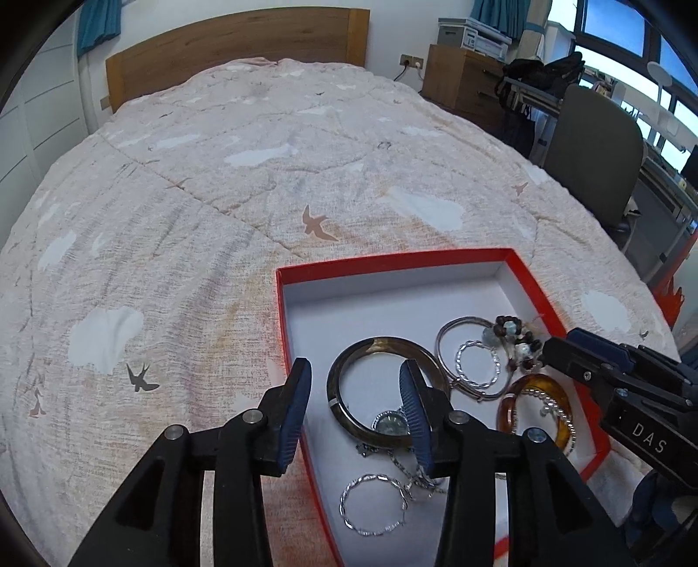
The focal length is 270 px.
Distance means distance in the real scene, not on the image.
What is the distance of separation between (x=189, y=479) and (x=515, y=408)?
7.67 inches

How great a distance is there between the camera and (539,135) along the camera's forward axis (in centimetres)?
118.7

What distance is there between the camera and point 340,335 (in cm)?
18.2

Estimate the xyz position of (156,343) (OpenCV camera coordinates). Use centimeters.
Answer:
(-14.6, 3.4, 15.7)

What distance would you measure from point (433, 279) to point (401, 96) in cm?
80.3

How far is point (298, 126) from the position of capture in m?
0.459

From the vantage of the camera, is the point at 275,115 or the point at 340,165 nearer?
the point at 340,165

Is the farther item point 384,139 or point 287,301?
point 384,139

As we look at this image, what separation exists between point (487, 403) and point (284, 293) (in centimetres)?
16.2

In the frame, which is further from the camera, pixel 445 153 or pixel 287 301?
pixel 445 153

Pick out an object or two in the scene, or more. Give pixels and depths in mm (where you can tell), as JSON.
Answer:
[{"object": "small watch", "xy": [388, 425], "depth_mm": 147}, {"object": "patterned quilt", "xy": [174, 261], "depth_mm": 207}, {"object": "red box", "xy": [392, 261], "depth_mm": 188}, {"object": "chair", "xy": [593, 152]}, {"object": "dark brown bangle", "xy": [384, 343]}]

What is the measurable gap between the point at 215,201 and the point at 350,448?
0.292 meters

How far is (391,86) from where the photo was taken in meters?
0.786

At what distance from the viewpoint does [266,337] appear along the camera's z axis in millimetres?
174

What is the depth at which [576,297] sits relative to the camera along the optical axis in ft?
0.739

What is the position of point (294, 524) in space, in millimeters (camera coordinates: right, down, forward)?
(-33, 124, 105)

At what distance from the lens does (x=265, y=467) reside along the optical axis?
6.1 centimetres

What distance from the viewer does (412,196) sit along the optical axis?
0.988ft
